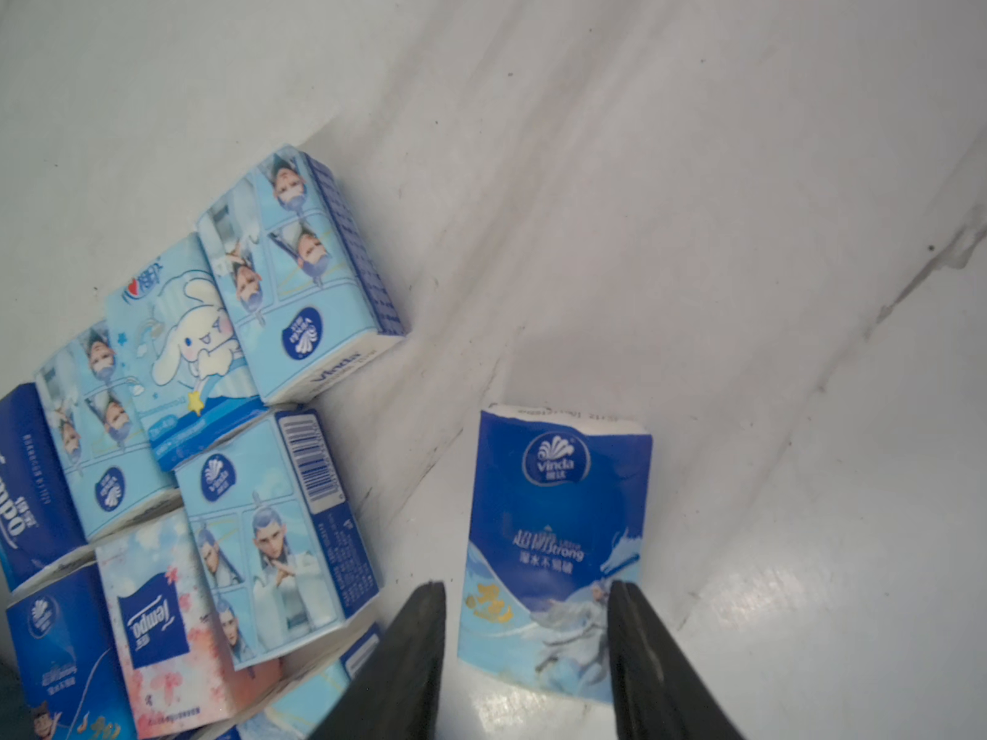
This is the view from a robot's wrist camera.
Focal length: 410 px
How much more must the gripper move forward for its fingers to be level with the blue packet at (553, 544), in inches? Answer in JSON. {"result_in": 0.6}
